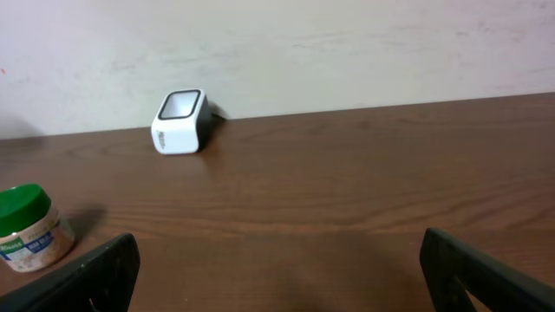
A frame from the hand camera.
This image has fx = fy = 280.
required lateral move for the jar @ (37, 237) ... Left.
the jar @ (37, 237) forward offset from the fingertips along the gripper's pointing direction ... 0.166m.
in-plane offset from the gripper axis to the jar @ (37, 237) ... Left: 0.260m, then down: 0.138m.
